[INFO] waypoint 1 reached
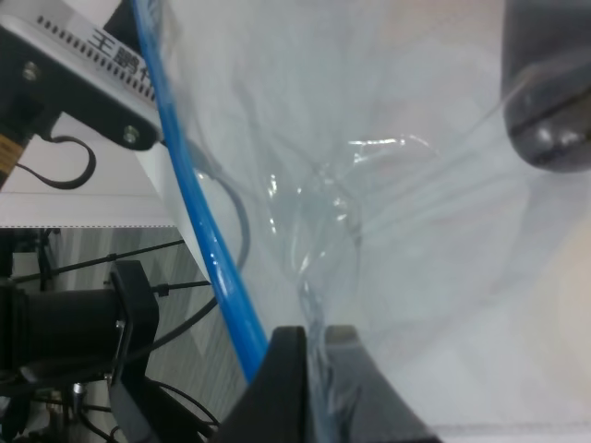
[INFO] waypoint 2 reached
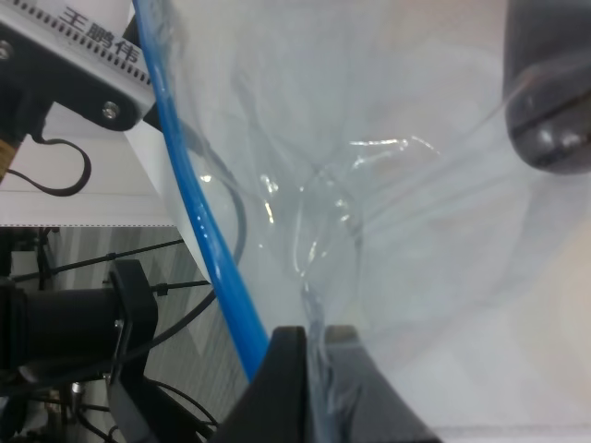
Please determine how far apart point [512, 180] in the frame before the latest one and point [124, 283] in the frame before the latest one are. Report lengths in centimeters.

45.8 cm

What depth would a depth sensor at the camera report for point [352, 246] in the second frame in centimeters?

33.0 cm

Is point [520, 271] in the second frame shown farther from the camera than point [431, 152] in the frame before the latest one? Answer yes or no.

no

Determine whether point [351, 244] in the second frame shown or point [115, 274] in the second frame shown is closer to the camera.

point [351, 244] in the second frame shown

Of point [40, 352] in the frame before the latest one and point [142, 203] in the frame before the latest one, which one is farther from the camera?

point [142, 203] in the frame before the latest one

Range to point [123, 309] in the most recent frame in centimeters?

58.7 cm

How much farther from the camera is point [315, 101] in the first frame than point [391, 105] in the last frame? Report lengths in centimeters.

4.8 cm

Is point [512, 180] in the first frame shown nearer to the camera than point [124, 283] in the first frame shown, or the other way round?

point [512, 180] in the first frame shown

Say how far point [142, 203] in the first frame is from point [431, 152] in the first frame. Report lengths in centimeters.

168.4 cm

